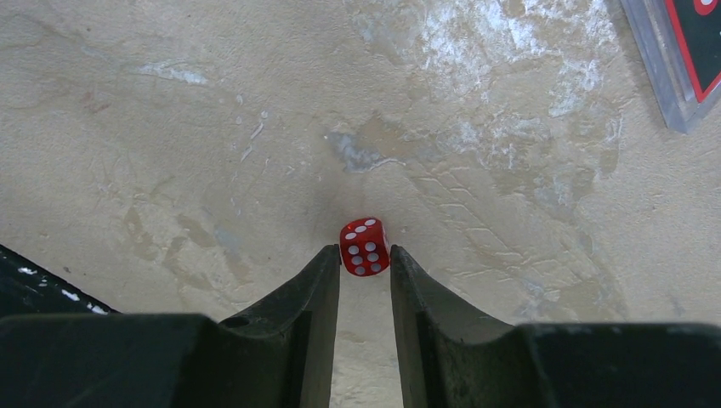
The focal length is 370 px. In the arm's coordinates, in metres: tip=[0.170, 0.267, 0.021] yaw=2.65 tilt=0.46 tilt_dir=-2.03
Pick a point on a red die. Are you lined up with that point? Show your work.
Red die: pixel (364, 242)
Where the gripper would land: (362, 268)
Error right in the image ≈ 0.001 m
Error up in the image ≈ 0.012 m
Image right, in the arm's axes = (cos(yaw), sin(yaw)) = (cos(2.65), sin(2.65)) = (-0.882, 0.472)
Image up, in the arm's axes = (-sin(yaw), cos(yaw)) = (-0.472, -0.882)
Move = error right × image right + error up × image up = 0.001 × (-0.882, 0.472) + 0.012 × (-0.472, -0.882) = (-0.007, -0.010) m
New position = tip + move = (0.170, 0.267) + (-0.007, -0.010) = (0.163, 0.257) m
Length of the move = √((-0.007)² + (-0.010)²) = 0.012 m
Lined up (within 0.02 m)? 0.012 < 0.02, so yes
